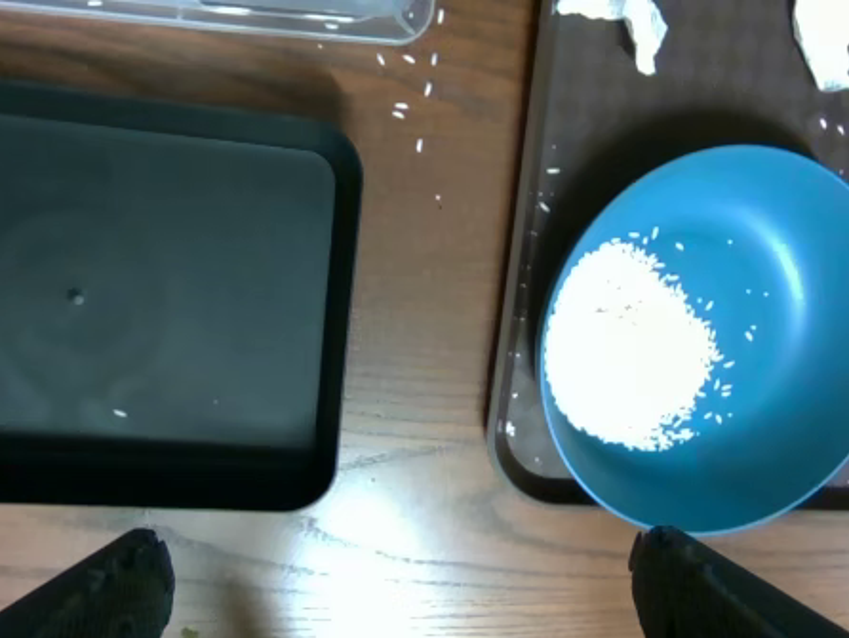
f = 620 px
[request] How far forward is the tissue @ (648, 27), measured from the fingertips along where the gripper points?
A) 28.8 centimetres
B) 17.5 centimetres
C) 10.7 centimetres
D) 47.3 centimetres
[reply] A
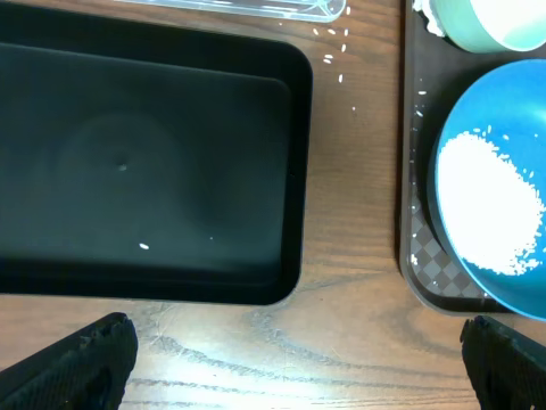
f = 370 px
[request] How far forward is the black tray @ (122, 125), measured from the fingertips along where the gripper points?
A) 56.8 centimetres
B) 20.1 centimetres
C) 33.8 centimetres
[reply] B
